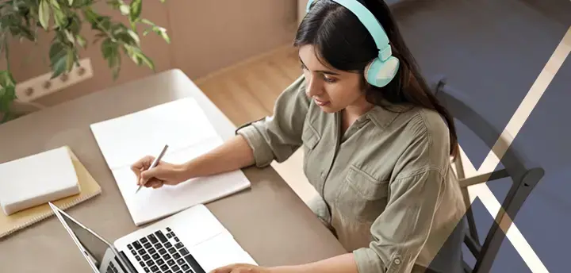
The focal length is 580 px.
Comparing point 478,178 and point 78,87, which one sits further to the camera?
point 78,87

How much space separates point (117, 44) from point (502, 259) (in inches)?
44.5

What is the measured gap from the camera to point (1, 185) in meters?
1.19

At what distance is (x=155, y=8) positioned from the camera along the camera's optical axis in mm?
2270

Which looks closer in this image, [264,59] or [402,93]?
[402,93]

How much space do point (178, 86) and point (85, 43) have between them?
0.34 meters

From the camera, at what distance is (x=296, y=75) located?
2.65m

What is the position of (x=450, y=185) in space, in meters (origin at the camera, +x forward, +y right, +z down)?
(1.14, 0.32, 0.09)

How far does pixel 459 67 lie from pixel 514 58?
0.19 metres

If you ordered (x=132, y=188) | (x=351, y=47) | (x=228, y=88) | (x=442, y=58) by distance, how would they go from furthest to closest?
(x=228, y=88) > (x=442, y=58) > (x=132, y=188) > (x=351, y=47)

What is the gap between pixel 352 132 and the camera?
1.16 m

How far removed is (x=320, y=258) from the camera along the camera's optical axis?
3.54ft

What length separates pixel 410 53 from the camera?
3.45 ft

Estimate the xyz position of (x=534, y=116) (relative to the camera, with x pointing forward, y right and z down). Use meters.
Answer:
(1.33, 0.57, -0.05)

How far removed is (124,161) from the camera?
129cm

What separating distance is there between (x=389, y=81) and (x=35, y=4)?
0.96 metres

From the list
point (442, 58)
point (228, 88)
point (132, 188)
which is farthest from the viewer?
point (228, 88)

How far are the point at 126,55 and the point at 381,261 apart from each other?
157 cm

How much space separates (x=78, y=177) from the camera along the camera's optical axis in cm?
124

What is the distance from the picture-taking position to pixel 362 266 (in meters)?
1.04

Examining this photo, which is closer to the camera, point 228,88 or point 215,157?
point 215,157

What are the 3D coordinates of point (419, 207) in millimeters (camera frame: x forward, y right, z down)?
(1018, 234, 124)

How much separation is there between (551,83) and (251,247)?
839 mm
